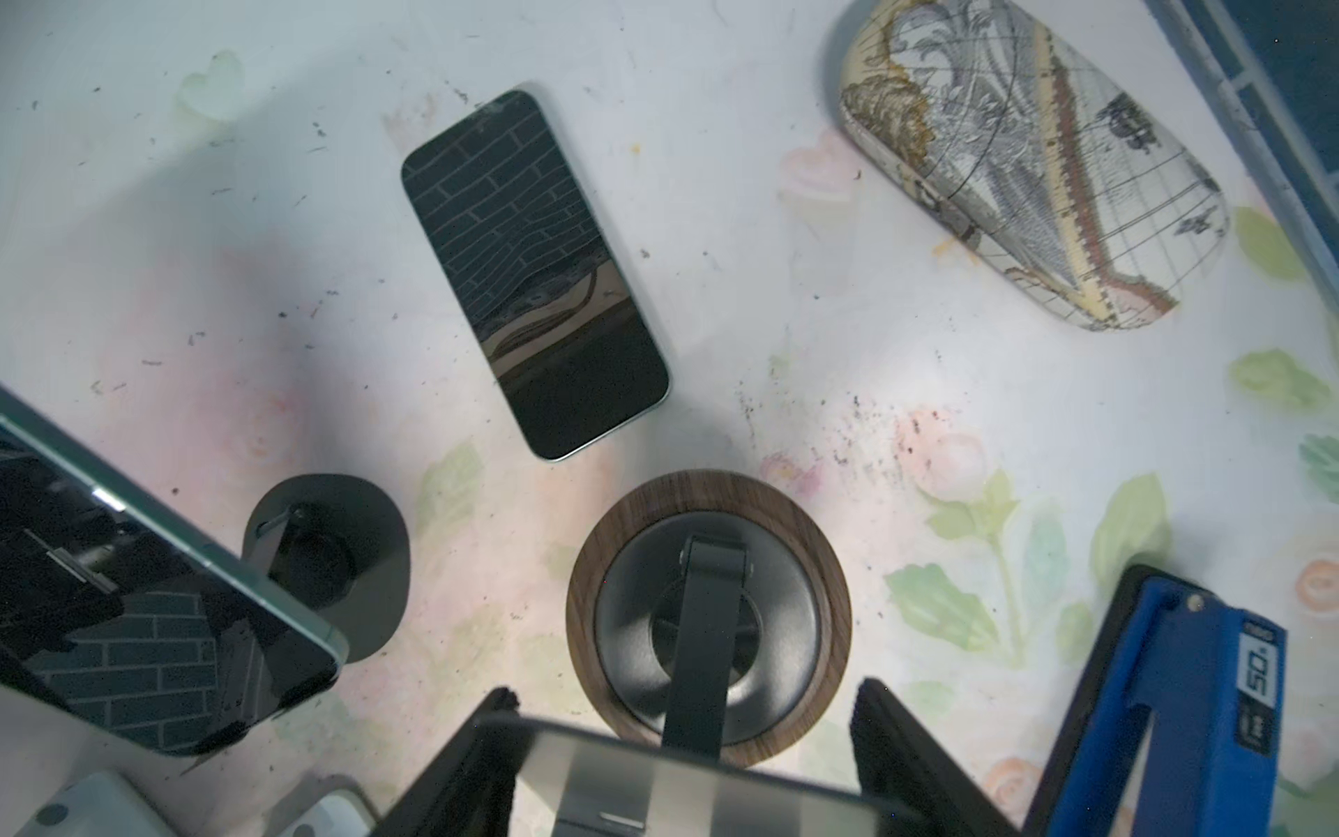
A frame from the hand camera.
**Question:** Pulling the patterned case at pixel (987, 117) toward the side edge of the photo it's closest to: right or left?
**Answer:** right

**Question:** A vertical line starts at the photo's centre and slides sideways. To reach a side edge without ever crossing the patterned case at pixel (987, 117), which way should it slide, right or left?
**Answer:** left

